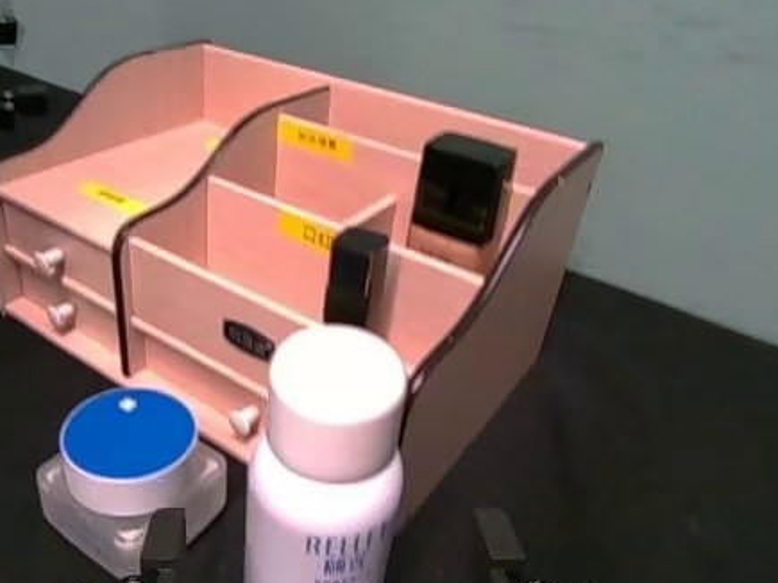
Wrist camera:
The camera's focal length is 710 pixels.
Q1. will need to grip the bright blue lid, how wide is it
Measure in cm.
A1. About 5.2 centimetres.

